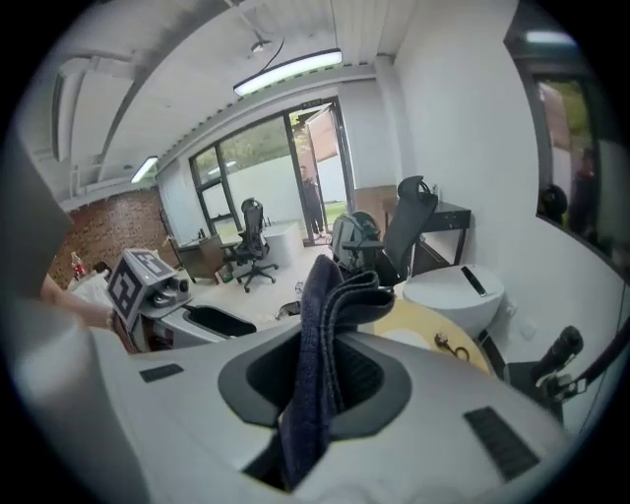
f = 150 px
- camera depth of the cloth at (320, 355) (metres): 0.08
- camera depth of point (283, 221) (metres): 2.83
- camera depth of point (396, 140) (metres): 1.49
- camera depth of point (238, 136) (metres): 2.25
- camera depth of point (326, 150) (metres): 2.18
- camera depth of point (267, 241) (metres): 2.16
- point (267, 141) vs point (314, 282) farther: point (267, 141)
